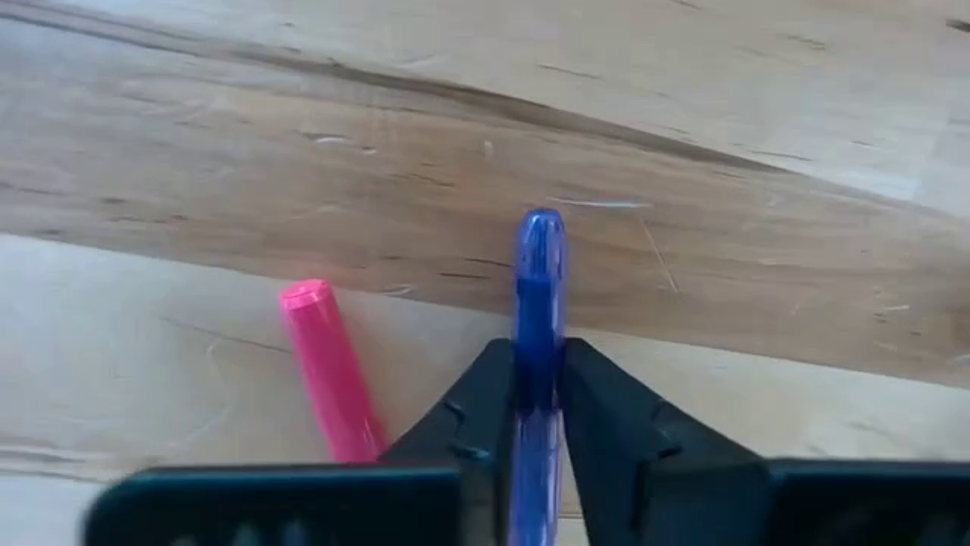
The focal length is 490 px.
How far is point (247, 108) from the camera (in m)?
0.084
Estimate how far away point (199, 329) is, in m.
0.093
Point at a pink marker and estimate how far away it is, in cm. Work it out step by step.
Location: (335, 373)
Edge pixels: (305, 381), (358, 362)
Size in the image = sqrt((358 - 305)**2 + (381 - 362)**2) = 56 px
Actual size ~ 1.1 cm
Depth = focal length * actual size / size in the image = 490 * 1.1 / 56 = 9.6 cm
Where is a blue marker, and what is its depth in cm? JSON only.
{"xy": [538, 325], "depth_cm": 9.7}
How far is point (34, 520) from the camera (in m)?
0.098
